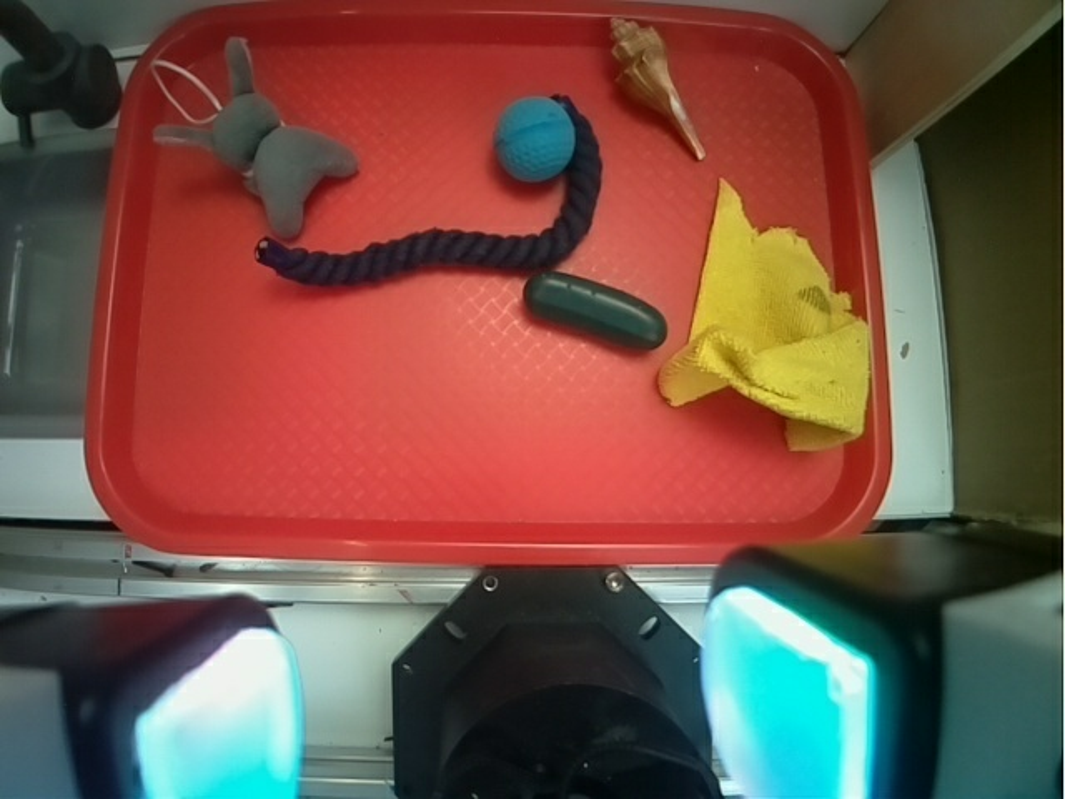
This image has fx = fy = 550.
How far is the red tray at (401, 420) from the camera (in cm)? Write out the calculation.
Real size ~ 40.6 cm
Edge pixels: (100, 282), (879, 282)
Apparent size = 879 - 100 = 779 px
Distance = focal length * real size / apparent size = 550 * 40.6 / 779 = 28.7 cm
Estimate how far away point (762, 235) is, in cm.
28.8
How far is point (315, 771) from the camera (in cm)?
26.8
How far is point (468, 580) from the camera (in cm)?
27.4
